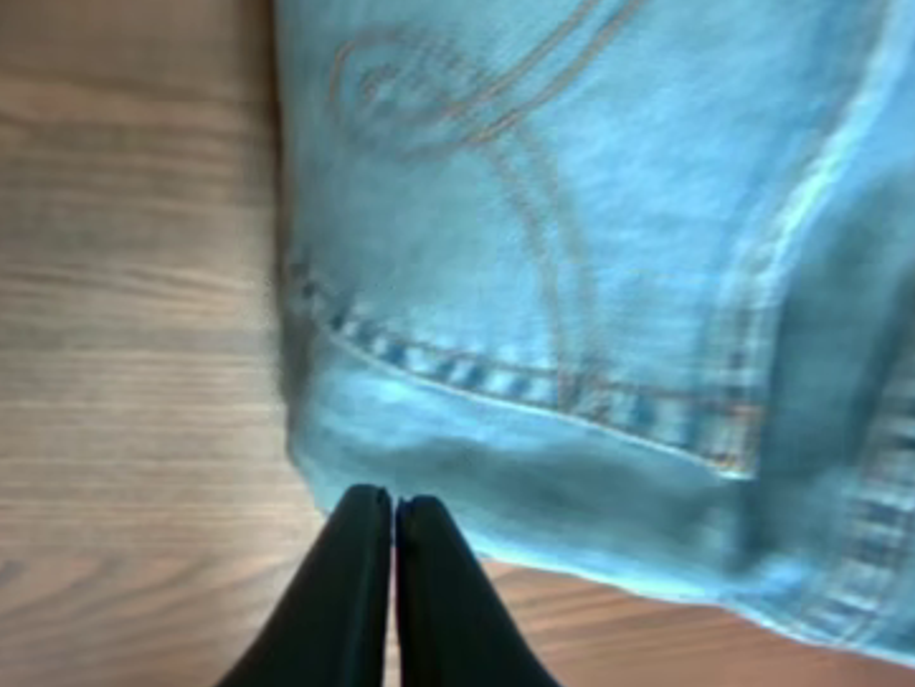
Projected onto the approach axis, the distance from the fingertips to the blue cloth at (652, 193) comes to 88 mm.
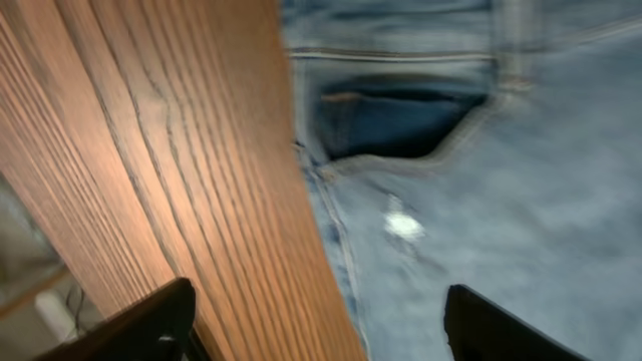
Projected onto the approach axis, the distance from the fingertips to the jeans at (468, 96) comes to 100 mm.
